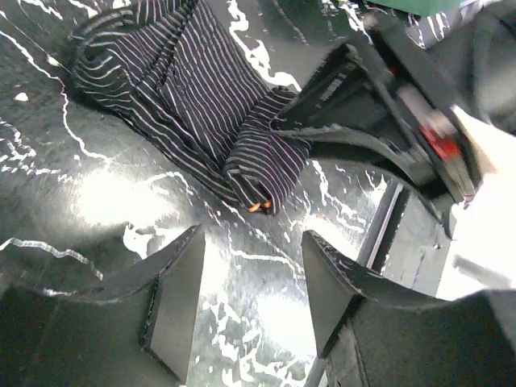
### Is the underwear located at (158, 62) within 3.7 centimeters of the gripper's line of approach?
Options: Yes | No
No

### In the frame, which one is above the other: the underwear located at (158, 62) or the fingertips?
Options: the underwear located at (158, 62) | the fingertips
the underwear located at (158, 62)

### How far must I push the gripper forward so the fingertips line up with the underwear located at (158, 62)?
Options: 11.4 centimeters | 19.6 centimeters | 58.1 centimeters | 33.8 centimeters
11.4 centimeters

